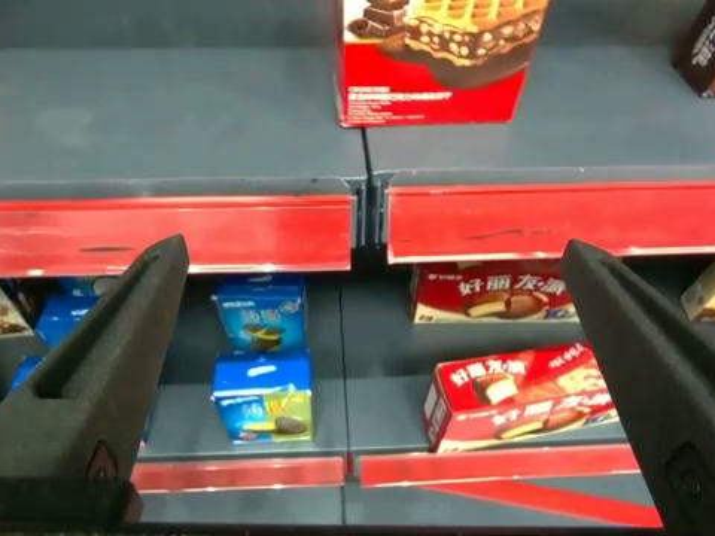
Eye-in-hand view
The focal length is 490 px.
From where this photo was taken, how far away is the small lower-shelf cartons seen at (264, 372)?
49.2 cm
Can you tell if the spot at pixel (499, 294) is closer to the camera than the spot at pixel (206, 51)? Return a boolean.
false
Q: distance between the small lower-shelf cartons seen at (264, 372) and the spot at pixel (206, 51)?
30.2 cm
